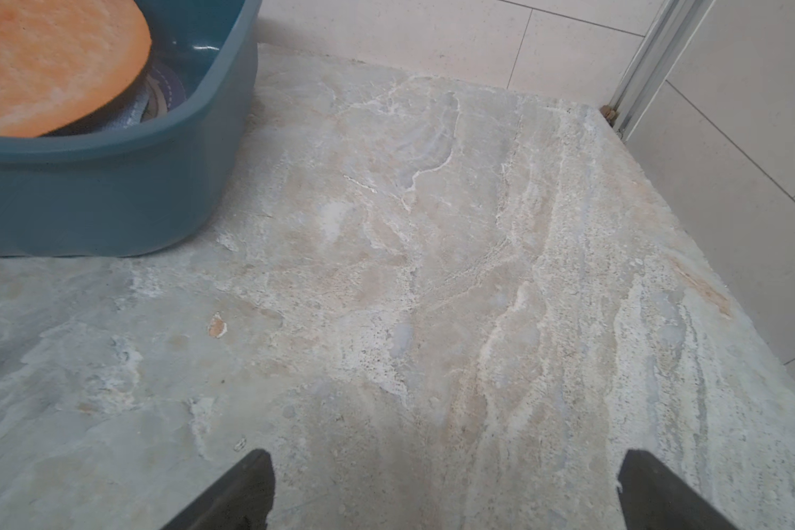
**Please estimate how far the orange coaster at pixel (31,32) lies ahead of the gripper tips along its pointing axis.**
14.1 cm.

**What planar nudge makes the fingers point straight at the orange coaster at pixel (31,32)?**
20.6 cm left, 10.3 cm up.

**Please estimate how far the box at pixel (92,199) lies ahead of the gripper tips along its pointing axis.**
7.7 cm.

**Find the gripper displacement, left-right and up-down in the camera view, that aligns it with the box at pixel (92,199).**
14.5 cm left, 4.3 cm up.

